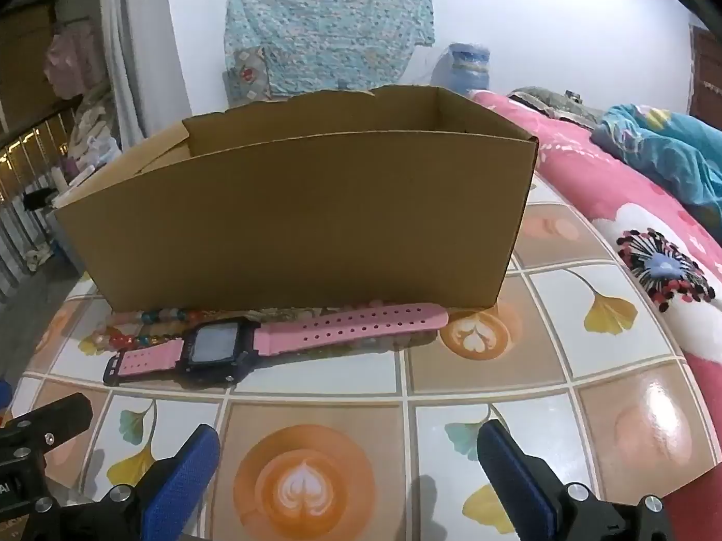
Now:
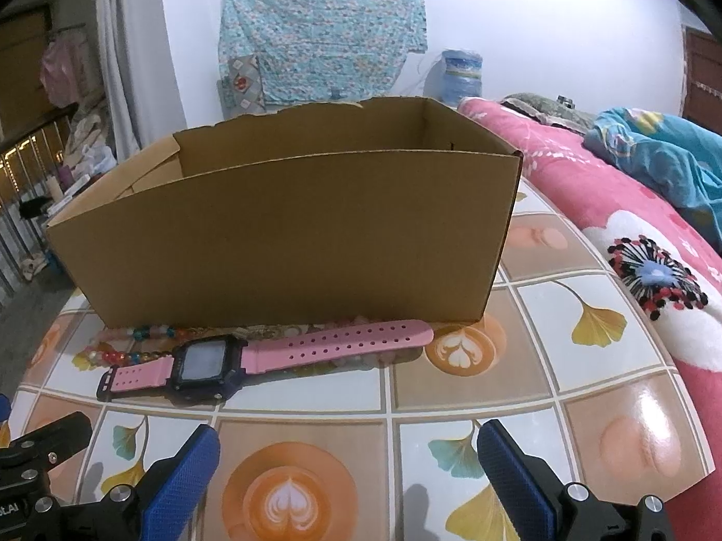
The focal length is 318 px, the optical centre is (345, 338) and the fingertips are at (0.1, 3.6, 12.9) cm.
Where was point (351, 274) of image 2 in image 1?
[369, 255]
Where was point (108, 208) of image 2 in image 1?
[116, 189]
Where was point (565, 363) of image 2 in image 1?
[578, 350]
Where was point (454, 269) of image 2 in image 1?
[470, 252]
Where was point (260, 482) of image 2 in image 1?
[273, 466]
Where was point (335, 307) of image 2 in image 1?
[352, 291]
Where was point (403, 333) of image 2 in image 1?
[418, 316]
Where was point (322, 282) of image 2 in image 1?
[340, 263]
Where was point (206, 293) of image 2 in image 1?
[220, 274]
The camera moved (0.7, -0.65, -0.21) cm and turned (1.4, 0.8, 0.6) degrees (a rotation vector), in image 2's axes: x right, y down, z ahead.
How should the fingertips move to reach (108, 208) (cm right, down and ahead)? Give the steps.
Match in image 1: (116, 189)
Lens distortion: too large to triangulate
Estimated depth: about 14.6 cm
Right of the camera: about -14.9 cm
Down from the camera: about -8.2 cm
From the fingertips = (right, down, depth) - fingertips = (-14.9, -8.2, 14.6) - (0.1, 3.6, 12.9) = (-15.0, -11.8, 1.7) cm
Would the fingertips close on that exact spot? no
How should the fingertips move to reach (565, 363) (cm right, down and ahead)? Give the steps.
Match in image 1: (578, 350)
Lens distortion: too large to triangulate
Estimated depth: about 17.4 cm
Right of the camera: about 14.6 cm
Down from the camera: about 1.7 cm
From the fingertips = (right, down, depth) - fingertips = (14.6, 1.7, 17.4) - (0.1, 3.6, 12.9) = (14.5, -1.9, 4.5) cm
Would the fingertips close on that exact spot? no
